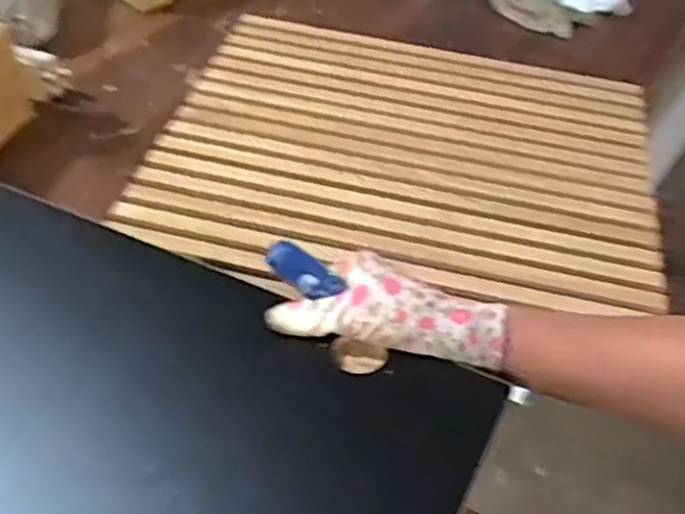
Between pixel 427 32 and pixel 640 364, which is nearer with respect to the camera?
pixel 640 364

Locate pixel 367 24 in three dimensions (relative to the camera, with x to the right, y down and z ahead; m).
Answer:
(0.039, -0.362, 1.123)

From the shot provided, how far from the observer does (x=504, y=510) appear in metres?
1.351

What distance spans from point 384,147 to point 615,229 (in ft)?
3.317

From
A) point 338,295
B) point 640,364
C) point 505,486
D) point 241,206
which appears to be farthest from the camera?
point 505,486

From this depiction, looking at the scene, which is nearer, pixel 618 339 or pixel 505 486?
pixel 618 339

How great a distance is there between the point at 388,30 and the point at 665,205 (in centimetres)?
97.4

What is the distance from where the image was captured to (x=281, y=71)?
938 millimetres

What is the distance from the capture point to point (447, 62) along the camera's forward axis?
3.062 feet

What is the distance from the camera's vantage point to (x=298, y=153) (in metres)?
0.824

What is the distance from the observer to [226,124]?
2.820 feet

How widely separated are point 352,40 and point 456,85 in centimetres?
16.4

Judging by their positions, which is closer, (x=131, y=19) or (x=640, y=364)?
(x=640, y=364)

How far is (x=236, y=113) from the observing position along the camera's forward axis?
87.4cm

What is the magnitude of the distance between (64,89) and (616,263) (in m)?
1.225

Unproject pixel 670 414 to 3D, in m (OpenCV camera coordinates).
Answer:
(0.196, 0.094, 0.431)

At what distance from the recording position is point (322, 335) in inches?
18.59

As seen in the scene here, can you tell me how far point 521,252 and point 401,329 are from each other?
1.270 metres

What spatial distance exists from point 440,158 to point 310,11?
15.45 inches

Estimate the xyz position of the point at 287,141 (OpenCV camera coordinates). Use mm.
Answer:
(-64, -135, 838)

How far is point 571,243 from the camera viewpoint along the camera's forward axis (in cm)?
164.3

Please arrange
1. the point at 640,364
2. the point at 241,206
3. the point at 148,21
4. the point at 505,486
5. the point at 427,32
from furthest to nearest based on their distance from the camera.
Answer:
the point at 505,486
the point at 427,32
the point at 148,21
the point at 241,206
the point at 640,364

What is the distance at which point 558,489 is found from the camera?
1.360 metres
